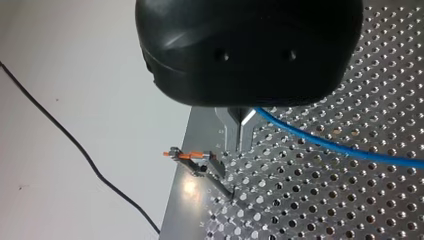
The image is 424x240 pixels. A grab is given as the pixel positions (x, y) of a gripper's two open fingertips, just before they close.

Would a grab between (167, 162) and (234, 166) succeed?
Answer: Yes

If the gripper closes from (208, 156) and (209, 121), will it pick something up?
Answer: No

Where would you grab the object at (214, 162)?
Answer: [[197, 183], [202, 148]]

